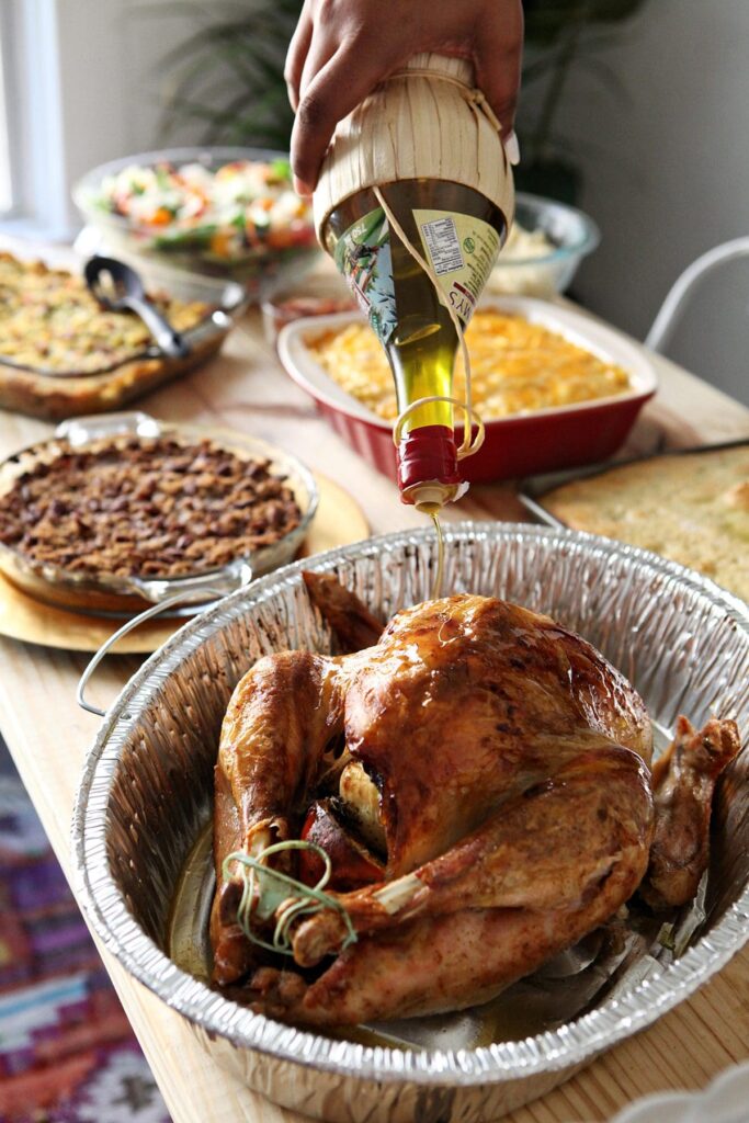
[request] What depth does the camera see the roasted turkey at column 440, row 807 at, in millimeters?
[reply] 1041 millimeters, roughly.
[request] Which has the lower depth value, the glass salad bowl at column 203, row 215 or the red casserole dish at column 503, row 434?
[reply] The red casserole dish, it seems.
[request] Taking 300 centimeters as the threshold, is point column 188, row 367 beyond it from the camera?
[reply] No.
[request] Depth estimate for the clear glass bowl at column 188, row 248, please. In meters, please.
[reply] 1.947 meters or so.
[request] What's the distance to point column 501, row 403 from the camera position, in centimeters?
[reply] Estimated at 159.6 centimeters.
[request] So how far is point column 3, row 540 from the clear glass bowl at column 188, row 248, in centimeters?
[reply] Roughly 64.1 centimeters.
